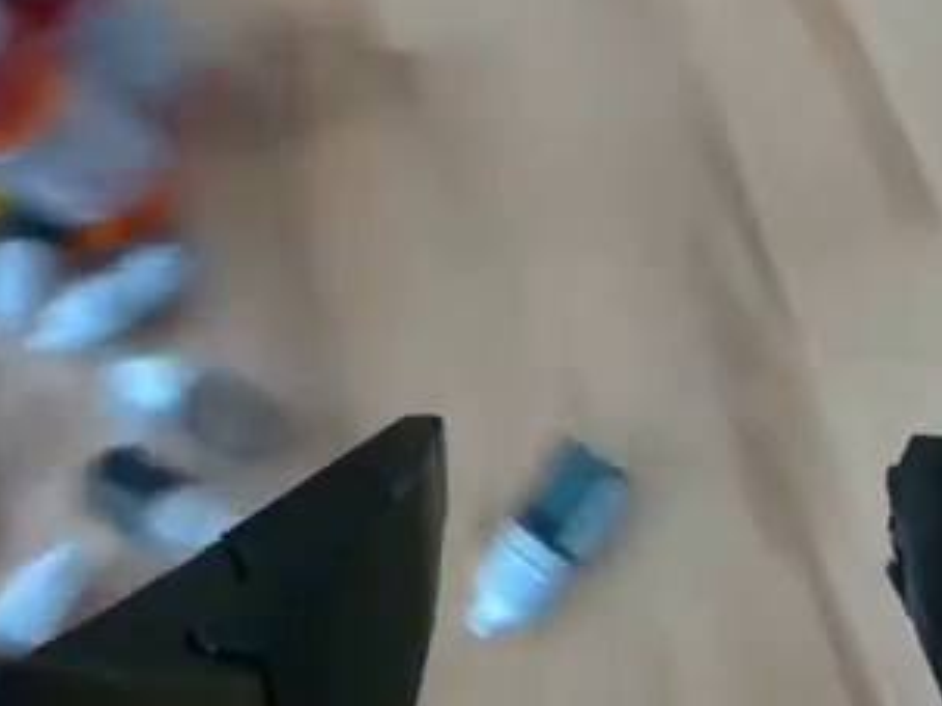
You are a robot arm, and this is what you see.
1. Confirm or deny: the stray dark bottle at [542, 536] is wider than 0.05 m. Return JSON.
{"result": false}
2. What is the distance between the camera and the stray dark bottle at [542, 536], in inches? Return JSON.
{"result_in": 9.2}
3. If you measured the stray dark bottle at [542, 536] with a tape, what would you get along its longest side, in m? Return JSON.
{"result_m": 0.051}
